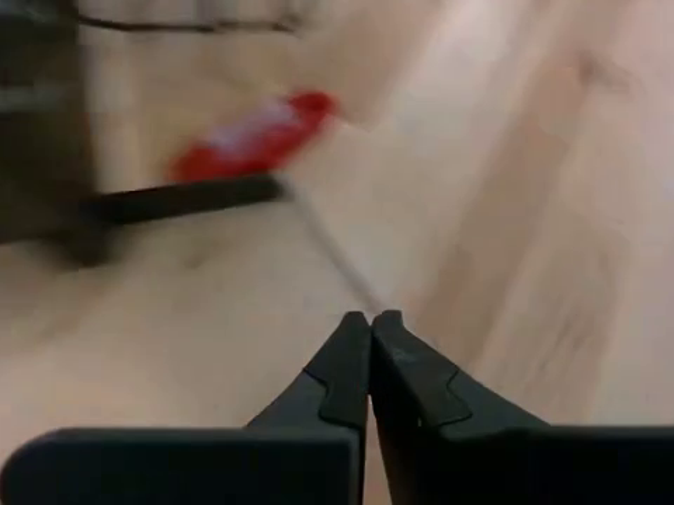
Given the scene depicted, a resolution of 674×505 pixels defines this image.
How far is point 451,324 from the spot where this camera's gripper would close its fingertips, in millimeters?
77

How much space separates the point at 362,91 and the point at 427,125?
3.4 cm

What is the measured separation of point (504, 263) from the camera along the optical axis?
19.1cm

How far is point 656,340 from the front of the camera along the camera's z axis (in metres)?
0.19

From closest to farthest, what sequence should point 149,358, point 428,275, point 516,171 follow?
point 149,358 → point 428,275 → point 516,171

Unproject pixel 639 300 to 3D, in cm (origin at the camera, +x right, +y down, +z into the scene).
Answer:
(12.9, 2.1, 19.4)

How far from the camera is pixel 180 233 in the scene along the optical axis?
173 millimetres

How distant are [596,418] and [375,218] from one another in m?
0.11

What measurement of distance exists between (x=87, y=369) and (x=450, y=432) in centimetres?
13.7

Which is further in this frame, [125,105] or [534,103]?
[534,103]

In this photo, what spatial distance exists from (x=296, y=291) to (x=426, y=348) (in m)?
0.09

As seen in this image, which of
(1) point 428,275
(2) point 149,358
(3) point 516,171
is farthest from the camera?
(3) point 516,171

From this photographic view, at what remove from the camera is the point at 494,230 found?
196 millimetres

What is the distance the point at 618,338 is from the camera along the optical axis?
0.610 ft

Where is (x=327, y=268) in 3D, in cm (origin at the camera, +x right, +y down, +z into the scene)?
(-0.4, 0.6, 17.7)

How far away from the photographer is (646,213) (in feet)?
0.70

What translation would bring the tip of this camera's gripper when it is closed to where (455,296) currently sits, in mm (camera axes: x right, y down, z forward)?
(39, -3, 72)

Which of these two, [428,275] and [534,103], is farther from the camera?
[534,103]

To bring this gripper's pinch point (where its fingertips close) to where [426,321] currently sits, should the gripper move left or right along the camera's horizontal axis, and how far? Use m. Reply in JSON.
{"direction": "right", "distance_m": 0.026}

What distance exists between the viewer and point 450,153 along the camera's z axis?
207mm

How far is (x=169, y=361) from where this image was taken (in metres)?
0.15

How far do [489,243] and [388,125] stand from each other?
0.227ft

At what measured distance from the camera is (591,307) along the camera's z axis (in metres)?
0.19

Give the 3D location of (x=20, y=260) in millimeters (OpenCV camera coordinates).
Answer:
(-114, 3, 160)

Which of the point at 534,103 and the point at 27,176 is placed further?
the point at 534,103

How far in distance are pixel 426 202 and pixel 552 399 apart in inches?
3.60

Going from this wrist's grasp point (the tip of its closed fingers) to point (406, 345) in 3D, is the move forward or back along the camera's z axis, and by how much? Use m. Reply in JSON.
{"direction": "back", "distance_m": 0.024}
